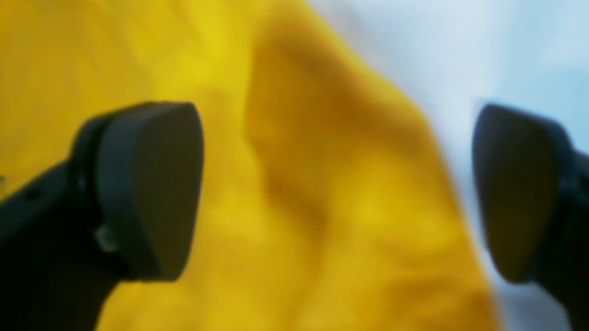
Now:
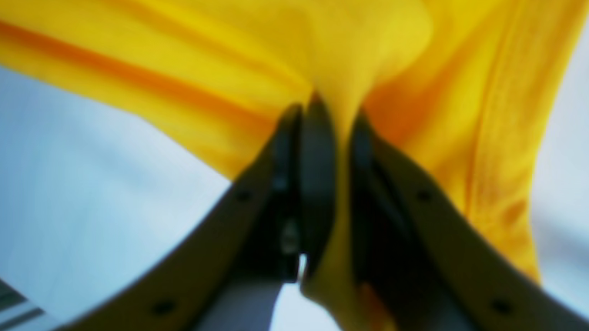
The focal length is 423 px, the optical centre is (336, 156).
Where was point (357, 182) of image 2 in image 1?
moved
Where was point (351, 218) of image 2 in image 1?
moved
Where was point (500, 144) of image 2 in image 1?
out of view
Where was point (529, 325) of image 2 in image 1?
on the gripper
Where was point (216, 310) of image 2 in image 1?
on the gripper
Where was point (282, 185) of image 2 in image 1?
on the gripper
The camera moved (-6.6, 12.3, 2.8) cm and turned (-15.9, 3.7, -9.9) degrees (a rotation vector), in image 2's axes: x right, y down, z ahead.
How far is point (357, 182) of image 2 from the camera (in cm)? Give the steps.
Same point in image 1: it moved, so can't triangulate
Depth ≈ 9.6 cm
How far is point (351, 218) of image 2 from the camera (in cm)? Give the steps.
Same point in image 1: it moved, so can't triangulate
Depth ≈ 9.9 cm
